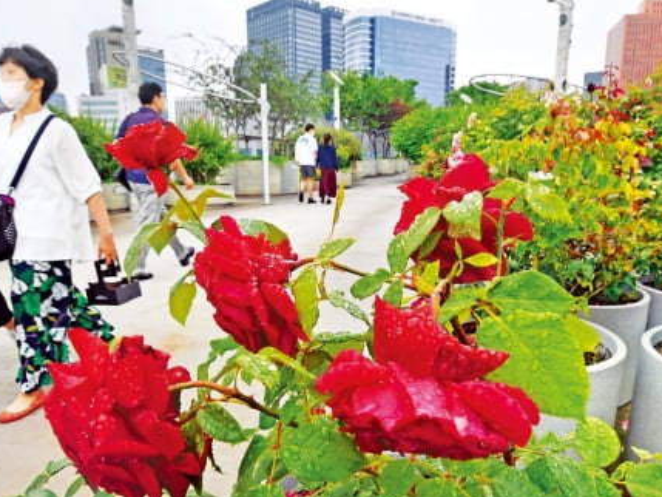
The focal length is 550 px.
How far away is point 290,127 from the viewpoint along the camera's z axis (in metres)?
22.5

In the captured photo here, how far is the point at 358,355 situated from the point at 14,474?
202 centimetres

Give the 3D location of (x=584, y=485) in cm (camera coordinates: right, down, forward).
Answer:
(21, 19, 46)

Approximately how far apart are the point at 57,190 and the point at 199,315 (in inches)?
66.4

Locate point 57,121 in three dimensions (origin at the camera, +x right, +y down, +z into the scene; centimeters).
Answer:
(-104, -48, 205)

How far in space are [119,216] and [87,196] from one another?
669 cm

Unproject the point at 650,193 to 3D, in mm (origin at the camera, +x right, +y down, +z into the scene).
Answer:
(1138, -196, 2020)

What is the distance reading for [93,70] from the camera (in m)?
34.4

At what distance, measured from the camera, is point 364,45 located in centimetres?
6107

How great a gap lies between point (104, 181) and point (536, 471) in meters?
9.19

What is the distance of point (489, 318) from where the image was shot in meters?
0.35

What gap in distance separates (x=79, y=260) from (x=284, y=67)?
19599 millimetres

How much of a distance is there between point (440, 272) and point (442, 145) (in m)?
6.93

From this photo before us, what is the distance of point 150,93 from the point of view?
13.1ft

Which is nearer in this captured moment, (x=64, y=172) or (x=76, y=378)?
(x=76, y=378)

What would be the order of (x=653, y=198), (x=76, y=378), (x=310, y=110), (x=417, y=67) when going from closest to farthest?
(x=76, y=378)
(x=653, y=198)
(x=310, y=110)
(x=417, y=67)

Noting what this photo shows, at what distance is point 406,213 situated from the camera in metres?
0.57

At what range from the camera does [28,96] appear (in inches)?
80.6

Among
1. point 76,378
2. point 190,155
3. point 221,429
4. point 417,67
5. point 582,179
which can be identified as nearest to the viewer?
point 76,378

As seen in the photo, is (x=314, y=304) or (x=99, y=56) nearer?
(x=314, y=304)

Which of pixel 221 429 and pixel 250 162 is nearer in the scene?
pixel 221 429

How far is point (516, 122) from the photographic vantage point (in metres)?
4.40

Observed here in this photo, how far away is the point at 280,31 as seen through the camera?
160 ft
